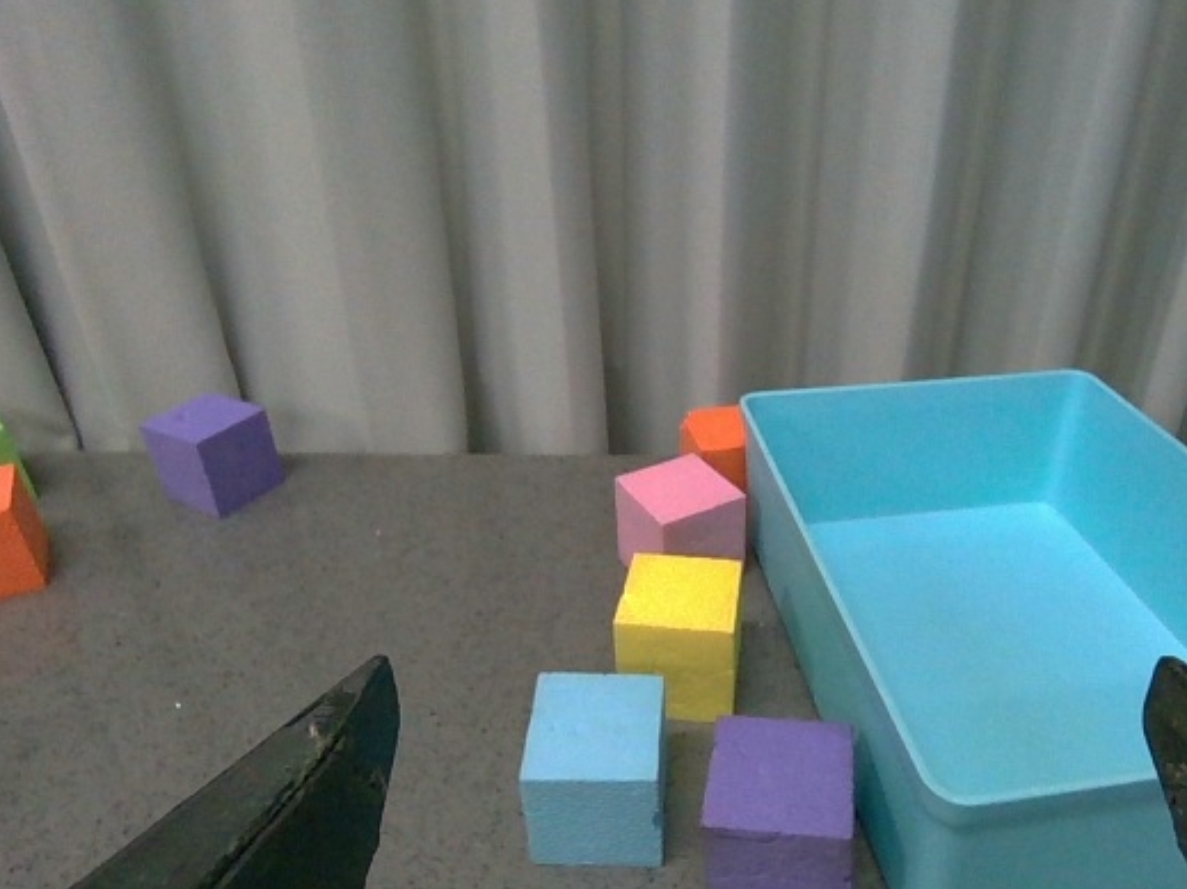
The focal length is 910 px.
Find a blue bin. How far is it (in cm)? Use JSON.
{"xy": [989, 551], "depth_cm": 58.3}
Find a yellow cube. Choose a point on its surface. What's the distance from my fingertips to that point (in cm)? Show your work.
Where the fingertips would meet: at (749, 682), depth ≈ 10.0 cm
Yellow cube: at (680, 627), depth ≈ 42.8 cm
Ahead = object depth - fingertip depth = 42.8 - 10.0 = 32.8 cm
Right of the fingertips ≈ -0.7 cm
Down from the fingertips ≈ 4.8 cm
Straight-line distance = √(ahead² + right² + down²) = √(32.8² + (-0.7)² + 4.8²) = 33.2 cm
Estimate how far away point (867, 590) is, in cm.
55.1
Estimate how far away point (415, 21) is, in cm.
56.8
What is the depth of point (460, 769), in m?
0.44
